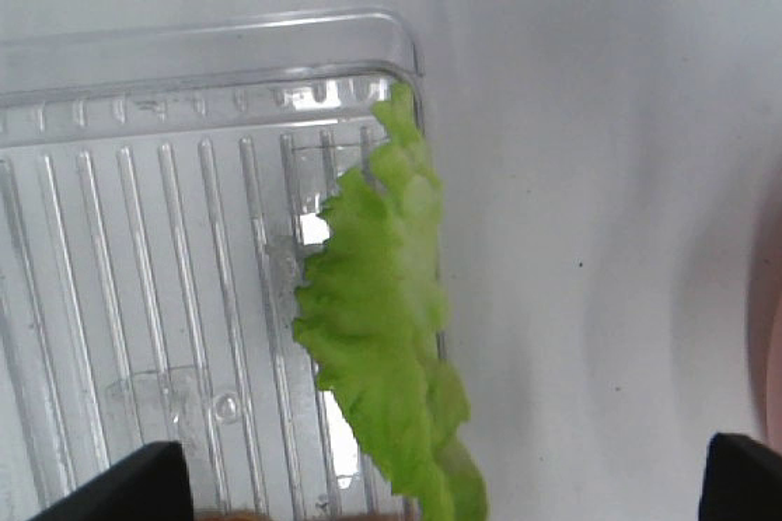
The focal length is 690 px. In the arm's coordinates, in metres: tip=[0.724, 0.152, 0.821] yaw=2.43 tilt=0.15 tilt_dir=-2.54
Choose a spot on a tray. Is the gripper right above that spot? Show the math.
Tray: pixel (140, 279)
Going straight down, the gripper lands at: (429, 349)
Error right in the picture ≈ -0.083 m
Error up in the picture ≈ 0.020 m
Picture right, in the arm's axes = (cos(yaw), sin(yaw)) = (cos(2.43), sin(2.43)) = (-0.757, 0.653)
Picture up, in the arm's axes = (-sin(yaw), cos(yaw)) = (-0.653, -0.757)
Move = error right * picture right + error up * picture up = -0.083 * (-0.757, 0.653) + 0.020 * (-0.653, -0.757) = (0.050, -0.069) m
New position = tip + move = (0.724, 0.152) + (0.050, -0.069) = (0.774, 0.083) m
Distance to move = sqrt(0.050^2 + (-0.069)^2) = 0.085 m
Lined up (within 0.02 m)? 0.085 >= 0.02, so no
